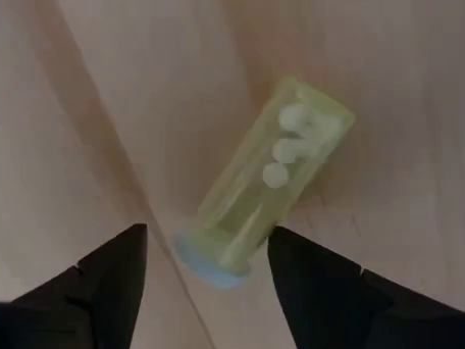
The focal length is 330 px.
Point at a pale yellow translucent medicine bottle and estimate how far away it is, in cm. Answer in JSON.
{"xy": [302, 123], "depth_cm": 10.4}
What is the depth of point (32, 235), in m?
0.142
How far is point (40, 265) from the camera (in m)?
0.148
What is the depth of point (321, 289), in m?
0.074
